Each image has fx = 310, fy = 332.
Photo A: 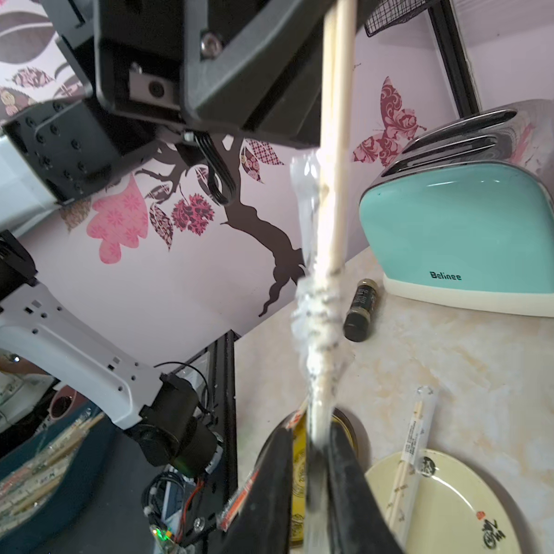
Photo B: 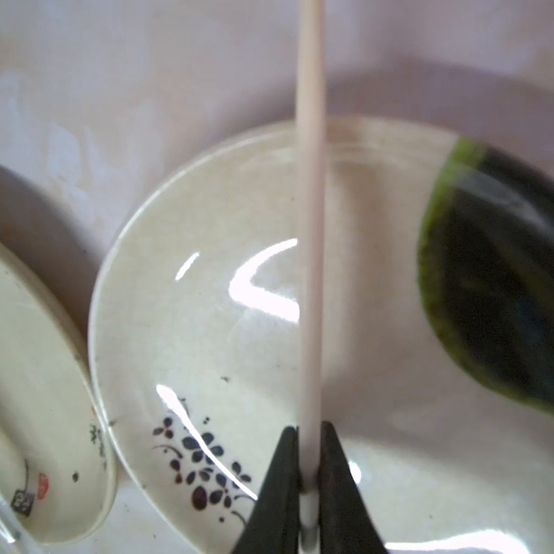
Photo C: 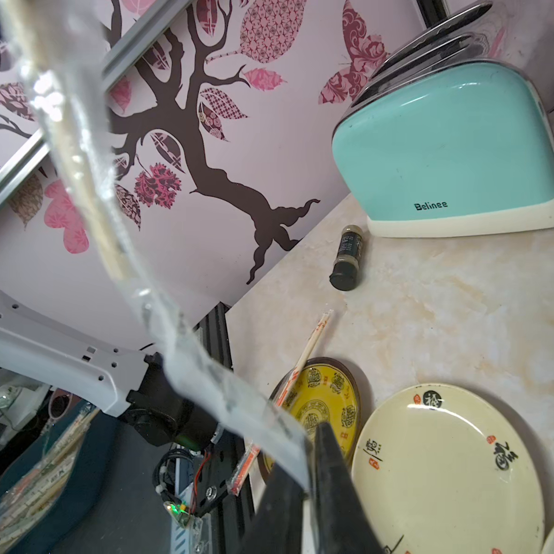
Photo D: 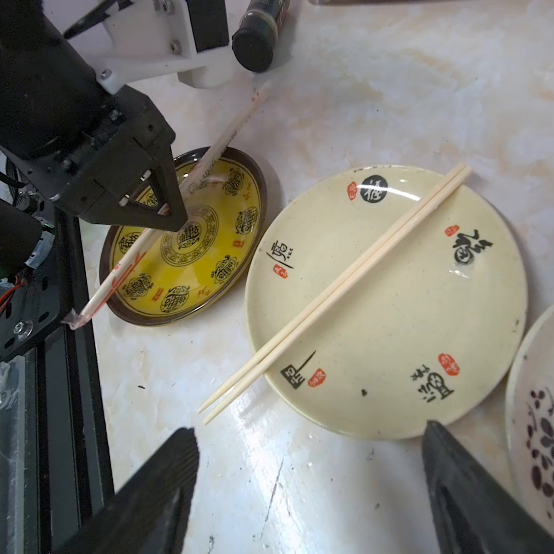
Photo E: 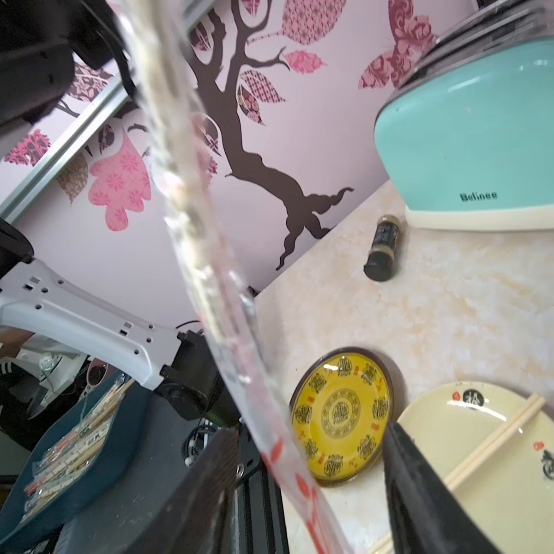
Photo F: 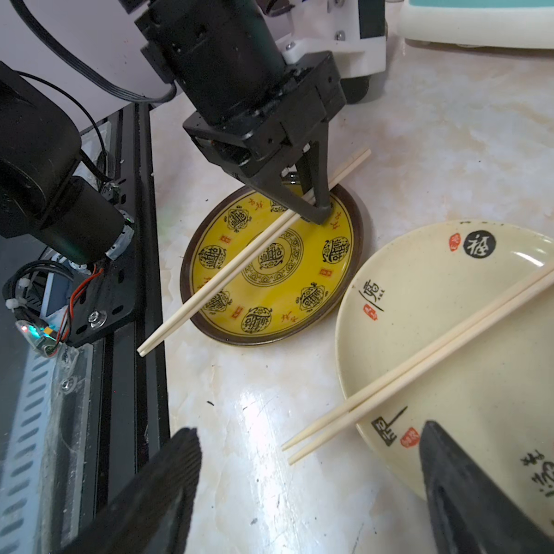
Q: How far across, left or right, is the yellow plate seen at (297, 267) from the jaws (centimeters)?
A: left 1.0
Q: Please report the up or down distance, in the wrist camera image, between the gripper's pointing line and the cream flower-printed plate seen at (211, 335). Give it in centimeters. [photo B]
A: up 2.3
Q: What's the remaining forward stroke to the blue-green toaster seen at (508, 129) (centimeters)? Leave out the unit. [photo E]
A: 26.4
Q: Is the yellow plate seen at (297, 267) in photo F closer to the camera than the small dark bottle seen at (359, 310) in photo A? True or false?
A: True.
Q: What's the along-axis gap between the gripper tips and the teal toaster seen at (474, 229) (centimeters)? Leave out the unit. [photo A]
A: 27.4
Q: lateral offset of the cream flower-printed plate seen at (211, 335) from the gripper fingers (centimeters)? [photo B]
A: left 3.3
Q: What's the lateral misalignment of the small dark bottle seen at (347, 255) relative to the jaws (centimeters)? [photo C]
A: right 5.9
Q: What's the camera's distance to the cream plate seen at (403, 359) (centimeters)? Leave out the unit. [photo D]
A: 16.5
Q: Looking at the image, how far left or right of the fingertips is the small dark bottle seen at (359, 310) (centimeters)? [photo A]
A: right 8.1
